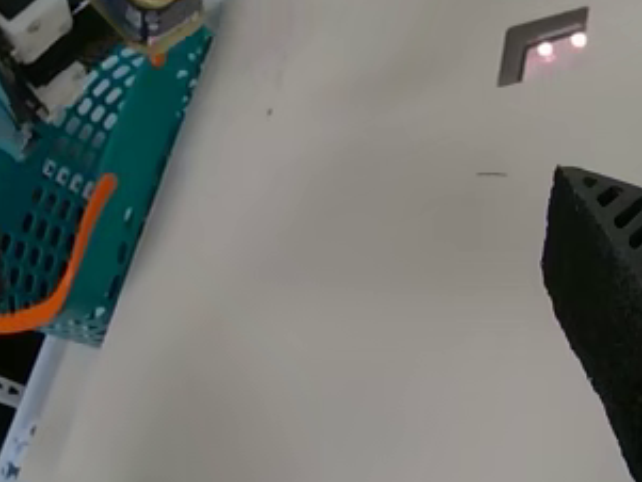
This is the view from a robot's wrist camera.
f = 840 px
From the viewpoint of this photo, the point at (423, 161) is 582 mm away.
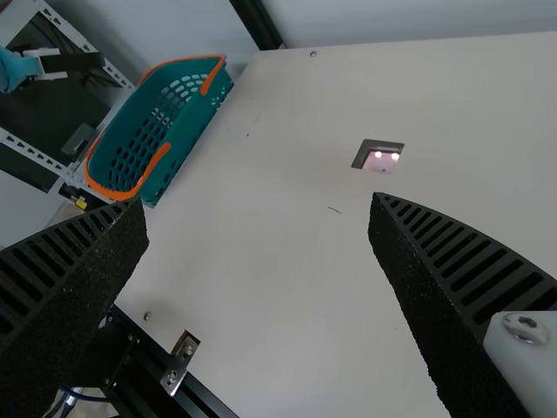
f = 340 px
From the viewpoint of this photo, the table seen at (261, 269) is 480 mm away.
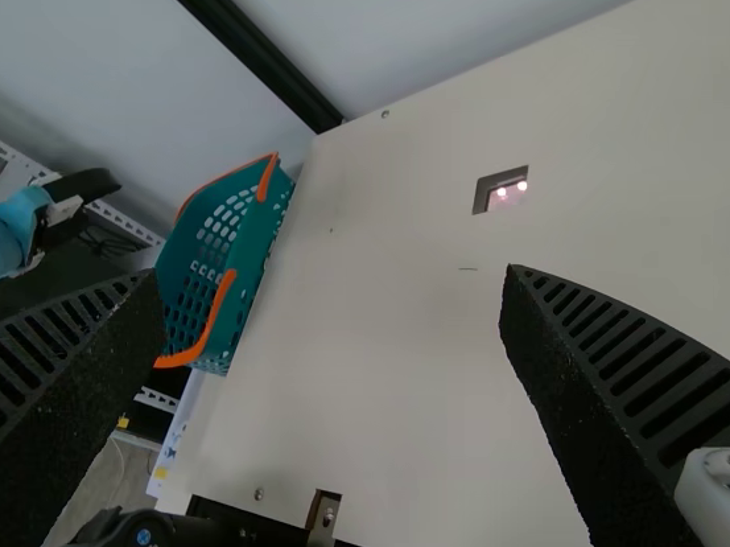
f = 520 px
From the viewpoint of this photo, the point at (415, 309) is 560 mm away.
